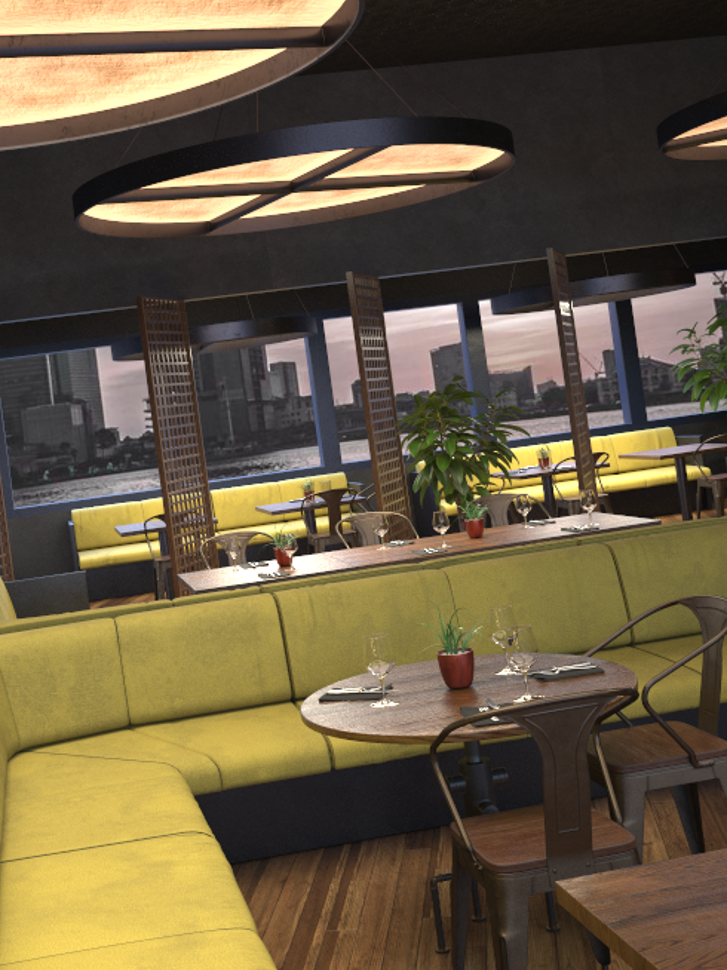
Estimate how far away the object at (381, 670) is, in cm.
395.2
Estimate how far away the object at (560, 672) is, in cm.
404.6
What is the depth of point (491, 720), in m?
3.65
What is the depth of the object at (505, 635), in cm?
416.7
